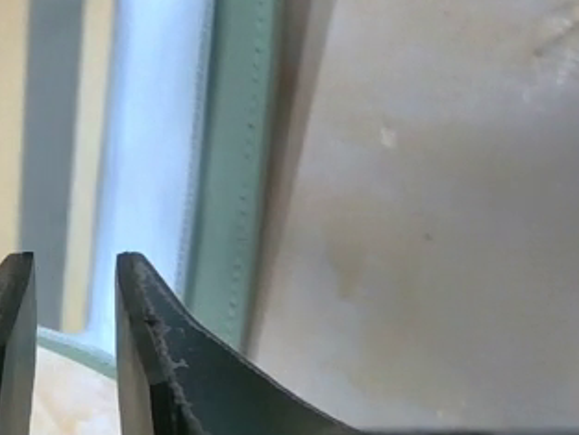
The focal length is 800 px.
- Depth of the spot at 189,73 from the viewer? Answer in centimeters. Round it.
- About 16 cm.
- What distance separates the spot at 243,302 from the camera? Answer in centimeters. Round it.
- About 17 cm.
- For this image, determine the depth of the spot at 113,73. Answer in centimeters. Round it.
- About 17 cm.
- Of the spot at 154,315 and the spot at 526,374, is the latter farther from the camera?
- Yes.
